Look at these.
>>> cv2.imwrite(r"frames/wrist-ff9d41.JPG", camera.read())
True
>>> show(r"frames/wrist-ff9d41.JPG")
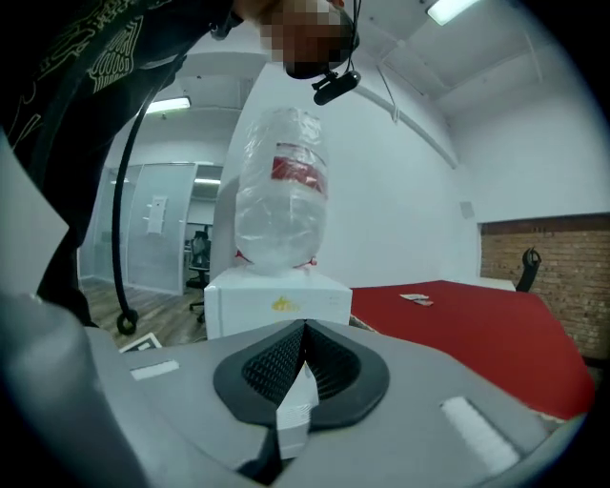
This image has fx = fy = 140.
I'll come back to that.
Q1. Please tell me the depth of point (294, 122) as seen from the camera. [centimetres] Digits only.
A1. 28.5

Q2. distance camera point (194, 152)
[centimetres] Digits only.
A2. 180.8

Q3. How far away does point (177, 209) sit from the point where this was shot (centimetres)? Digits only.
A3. 188.9

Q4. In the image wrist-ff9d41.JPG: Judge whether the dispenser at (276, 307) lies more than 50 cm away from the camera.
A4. No

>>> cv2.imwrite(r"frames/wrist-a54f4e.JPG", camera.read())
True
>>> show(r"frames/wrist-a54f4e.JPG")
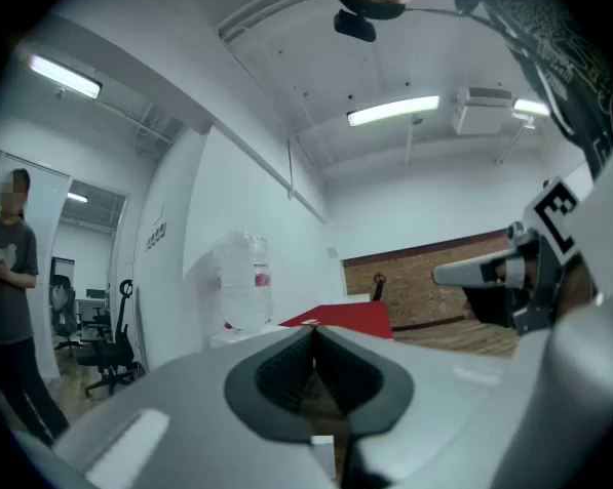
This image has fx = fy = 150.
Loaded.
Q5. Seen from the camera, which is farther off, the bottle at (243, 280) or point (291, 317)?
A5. point (291, 317)

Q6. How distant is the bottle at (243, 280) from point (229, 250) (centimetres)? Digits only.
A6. 13.8

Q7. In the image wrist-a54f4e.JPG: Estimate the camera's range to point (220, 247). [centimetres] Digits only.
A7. 62.3

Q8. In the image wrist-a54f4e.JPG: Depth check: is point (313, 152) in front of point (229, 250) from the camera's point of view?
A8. No

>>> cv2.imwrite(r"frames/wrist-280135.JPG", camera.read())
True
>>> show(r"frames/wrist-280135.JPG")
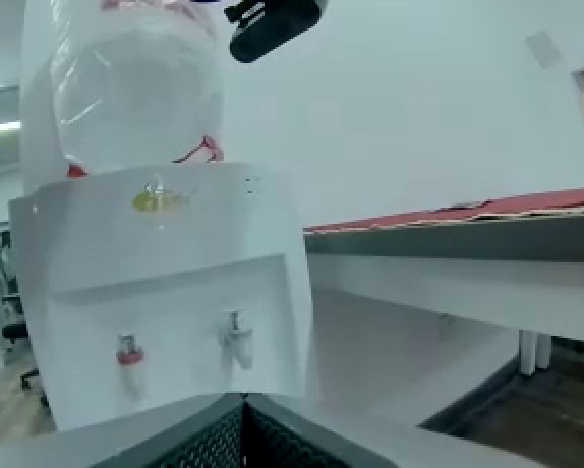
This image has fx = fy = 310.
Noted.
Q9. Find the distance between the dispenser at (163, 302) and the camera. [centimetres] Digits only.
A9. 27.5

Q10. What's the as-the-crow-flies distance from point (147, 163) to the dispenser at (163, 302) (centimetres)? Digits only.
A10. 16.7

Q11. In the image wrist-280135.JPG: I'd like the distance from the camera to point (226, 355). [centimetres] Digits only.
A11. 30.4

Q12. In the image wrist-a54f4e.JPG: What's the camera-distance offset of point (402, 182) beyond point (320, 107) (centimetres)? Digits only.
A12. 74.9

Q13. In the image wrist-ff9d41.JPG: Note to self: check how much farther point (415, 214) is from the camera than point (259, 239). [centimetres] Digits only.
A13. 49.4

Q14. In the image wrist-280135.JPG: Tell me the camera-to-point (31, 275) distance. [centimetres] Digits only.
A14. 21.9

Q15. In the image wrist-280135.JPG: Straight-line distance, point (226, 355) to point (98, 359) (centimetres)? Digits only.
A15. 13.0

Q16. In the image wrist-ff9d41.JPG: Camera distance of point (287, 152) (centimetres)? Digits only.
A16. 27.7

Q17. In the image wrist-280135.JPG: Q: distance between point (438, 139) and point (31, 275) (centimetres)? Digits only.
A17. 100.6

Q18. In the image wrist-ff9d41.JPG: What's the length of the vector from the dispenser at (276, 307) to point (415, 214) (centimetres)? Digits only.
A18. 96.9

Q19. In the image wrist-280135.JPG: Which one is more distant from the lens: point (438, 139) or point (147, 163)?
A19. point (438, 139)

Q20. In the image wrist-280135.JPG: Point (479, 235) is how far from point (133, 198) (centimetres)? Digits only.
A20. 27.0

